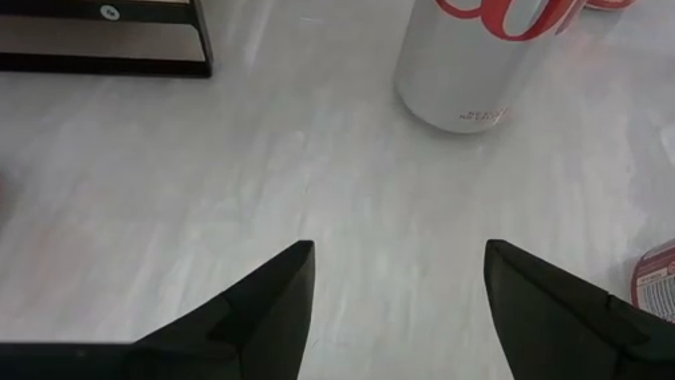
Say the depth of the point at <465, 133>.
Answer: Its depth is about 22.3cm.
Of the silver Diet Coke can at <486, 32> and the point at <254, 162>, which is a longer way from the camera?
Answer: I'd go with the point at <254, 162>.
distance from camera to the point at <366, 81>?
Answer: It's about 23.2cm away.
What's the z-distance of the point at <92, 81> from the camera?
Answer: It's about 21.6cm away.
the depth at the point at <556, 246>?
Answer: Its depth is about 19.8cm.
If I'm looking through this camera, how far away is the point at <363, 140>?
Answer: 21.5cm from the camera.
how far apart the silver Diet Coke can at <486, 32> and the point at <556, 246>
Answer: About 10.6cm.
What's the spatial distance between the point at <465, 133> and the point at <92, 81>?
Answer: Roughly 19.0cm in a straight line.
